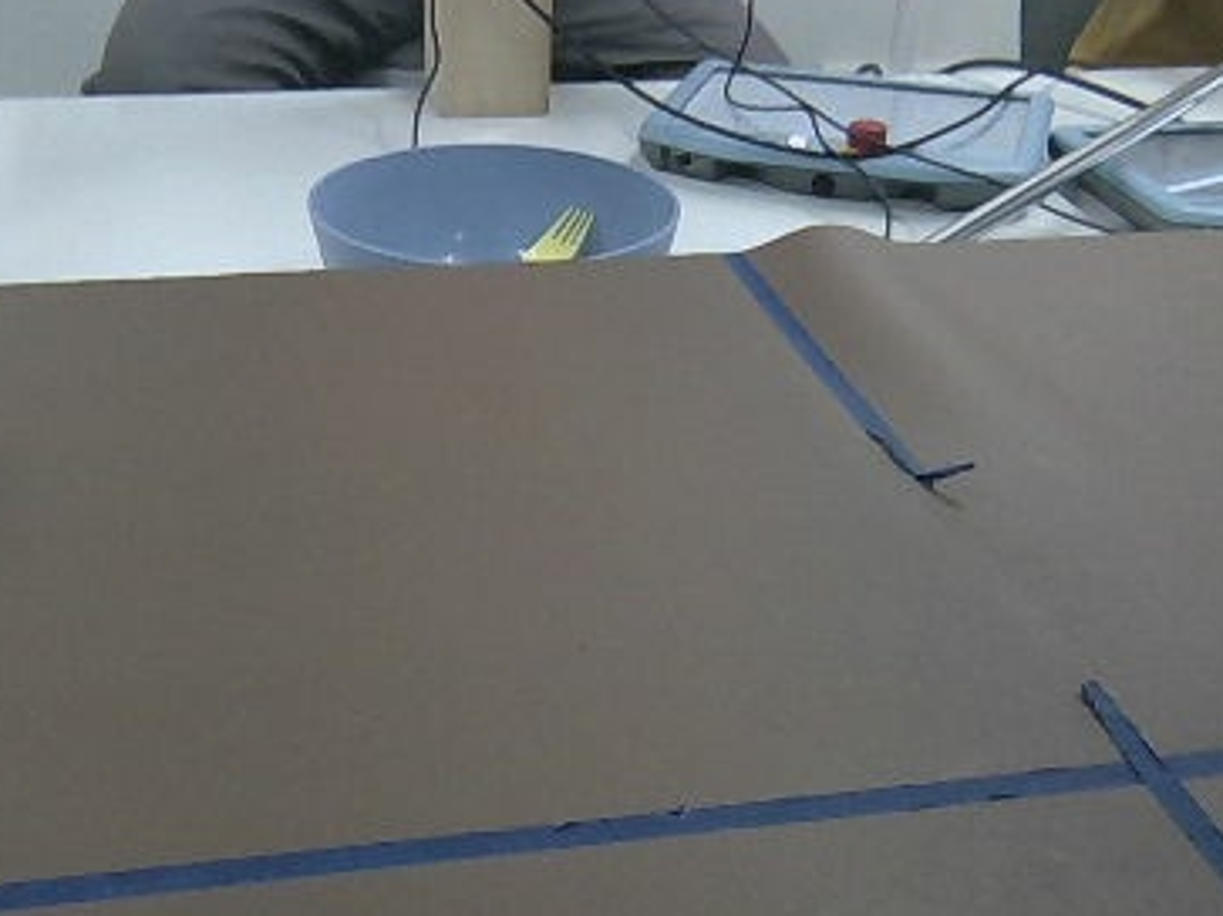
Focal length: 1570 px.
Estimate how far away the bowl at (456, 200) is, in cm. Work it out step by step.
True size ≈ 19.7 cm
Opposite edges: (311, 205), (675, 205)
Size in the image = 675 - 311 = 364 px
Distance = focal length × true size / size in the image = 1570 × 19.7 / 364 = 85.0 cm
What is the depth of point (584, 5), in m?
1.476
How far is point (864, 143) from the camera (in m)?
1.130
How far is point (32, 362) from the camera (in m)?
0.637
